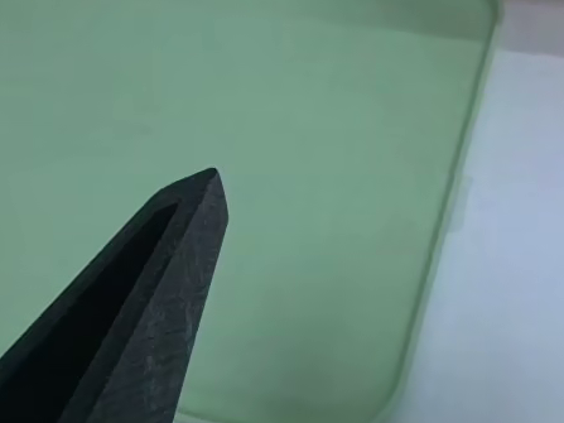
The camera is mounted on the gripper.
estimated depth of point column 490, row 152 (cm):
38
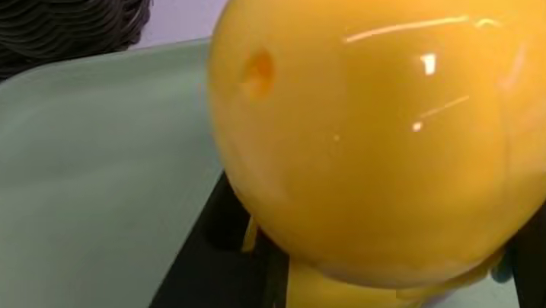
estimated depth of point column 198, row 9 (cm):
22
